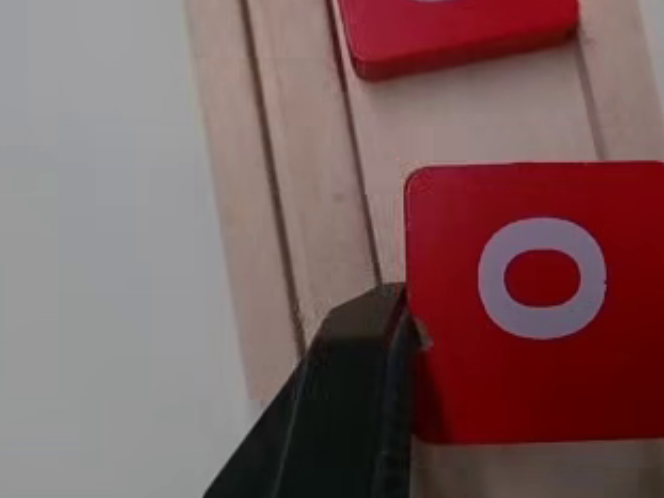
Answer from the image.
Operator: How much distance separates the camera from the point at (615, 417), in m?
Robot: Approximately 0.088 m.
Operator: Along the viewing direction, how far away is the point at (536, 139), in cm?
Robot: Looks like 10.6 cm.
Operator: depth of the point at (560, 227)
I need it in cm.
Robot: It's roughly 9.0 cm from the lens.
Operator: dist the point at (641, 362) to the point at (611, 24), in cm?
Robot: I get 4.7 cm.
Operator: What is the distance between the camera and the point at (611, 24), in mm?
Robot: The depth is 107 mm.
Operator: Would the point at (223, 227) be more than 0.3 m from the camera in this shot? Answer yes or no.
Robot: No.
